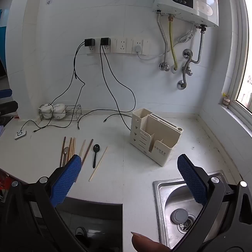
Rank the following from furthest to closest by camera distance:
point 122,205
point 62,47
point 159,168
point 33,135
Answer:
point 33,135 > point 62,47 > point 159,168 > point 122,205

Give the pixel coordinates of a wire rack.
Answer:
[62, 114]

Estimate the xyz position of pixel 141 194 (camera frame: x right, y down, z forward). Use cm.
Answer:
(5.6, 24.7, 37.7)

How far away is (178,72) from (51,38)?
824 millimetres

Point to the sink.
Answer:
(170, 205)

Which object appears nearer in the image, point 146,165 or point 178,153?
point 146,165

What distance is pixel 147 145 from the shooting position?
1.626 feet

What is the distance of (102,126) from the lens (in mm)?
695

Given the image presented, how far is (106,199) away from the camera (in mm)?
355

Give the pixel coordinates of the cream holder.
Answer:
[155, 139]

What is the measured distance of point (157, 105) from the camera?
0.767 m

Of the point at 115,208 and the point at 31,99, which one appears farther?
the point at 31,99

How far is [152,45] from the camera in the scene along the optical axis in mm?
532

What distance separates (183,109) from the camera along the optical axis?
77.9 centimetres

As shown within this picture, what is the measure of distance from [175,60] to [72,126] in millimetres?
711

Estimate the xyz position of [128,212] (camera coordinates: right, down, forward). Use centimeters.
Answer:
(0.4, 28.6, 32.0)

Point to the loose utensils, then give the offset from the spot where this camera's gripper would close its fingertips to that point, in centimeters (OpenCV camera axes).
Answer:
(87, 151), offset (-18.4, 8.6, 40.0)

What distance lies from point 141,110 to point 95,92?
35.1 centimetres

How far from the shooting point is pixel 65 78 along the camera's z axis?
25.54 inches

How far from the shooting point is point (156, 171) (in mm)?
458

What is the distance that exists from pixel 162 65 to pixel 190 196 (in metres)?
0.712
